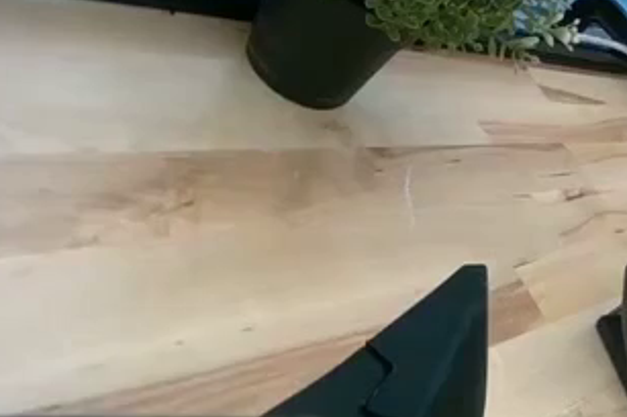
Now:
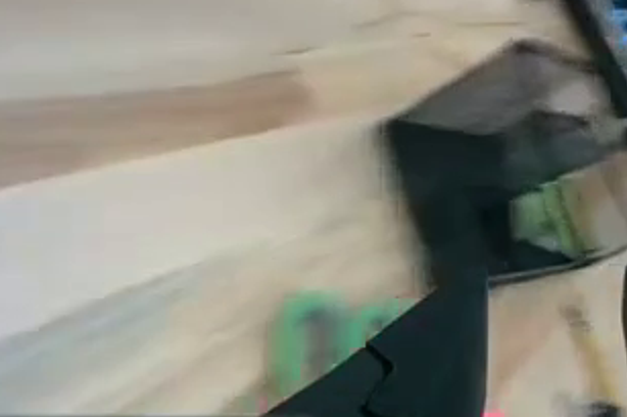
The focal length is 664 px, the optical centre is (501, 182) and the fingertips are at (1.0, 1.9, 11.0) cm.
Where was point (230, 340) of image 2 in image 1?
out of view
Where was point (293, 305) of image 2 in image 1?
out of view
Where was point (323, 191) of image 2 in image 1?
[560, 390]
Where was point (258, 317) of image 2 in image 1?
out of view
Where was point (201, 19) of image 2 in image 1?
[446, 248]
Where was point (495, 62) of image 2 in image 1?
out of view
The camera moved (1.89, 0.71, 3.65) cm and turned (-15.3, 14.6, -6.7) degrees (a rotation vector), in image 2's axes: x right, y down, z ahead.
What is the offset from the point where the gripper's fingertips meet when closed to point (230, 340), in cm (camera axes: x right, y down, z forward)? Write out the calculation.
Match in image 1: out of view, so can't triangulate
Estimated depth ≈ 24.8 cm
Right of the camera = (x - centre x) * depth / focal length = (230 - 501) * 24.8 / 664 = -10.1 cm
Down from the camera = (y - centre y) * depth / focal length = (340 - 182) * 24.8 / 664 = 5.9 cm
Offset = (right, down, depth) - fingertips = (-10.1, 5.9, 24.8) - (1.0, 1.9, 11.0) = (-11.1, 4.0, 13.8) cm
Would closing now pinch that exact spot? no
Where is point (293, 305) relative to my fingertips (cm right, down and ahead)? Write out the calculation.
Match in image 1: out of view, so can't triangulate
Estimated depth ≈ 27.7 cm
Right of the camera = (x - centre x) * depth / focal length = (293 - 501) * 27.7 / 664 = -8.7 cm
Down from the camera = (y - centre y) * depth / focal length = (305 - 182) * 27.7 / 664 = 5.1 cm
Offset = (right, down, depth) - fingertips = (-8.7, 5.1, 27.7) - (1.0, 1.9, 11.0) = (-9.7, 3.2, 16.7) cm
Would closing now pinch that exact spot? no
